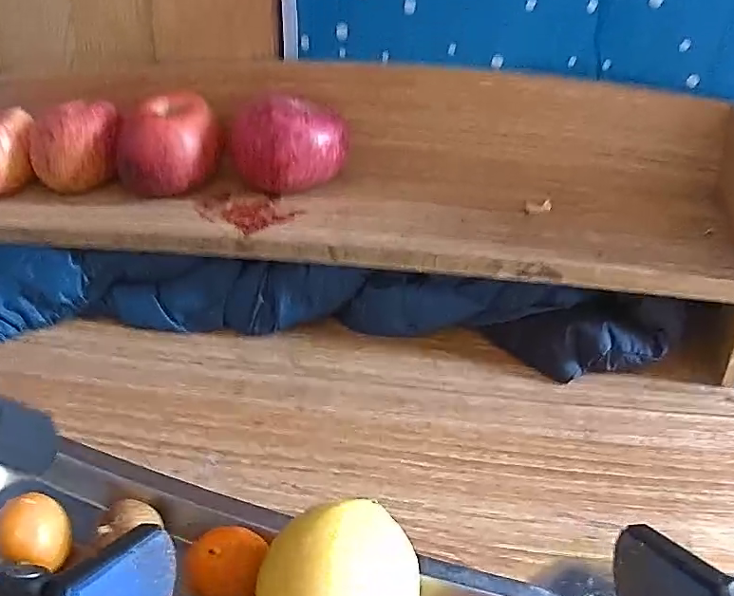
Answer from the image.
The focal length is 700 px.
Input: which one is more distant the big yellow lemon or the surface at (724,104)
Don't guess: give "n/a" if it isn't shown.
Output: The surface at (724,104)
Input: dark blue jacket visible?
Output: Yes
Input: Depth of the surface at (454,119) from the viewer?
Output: 431 mm
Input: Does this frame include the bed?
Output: No
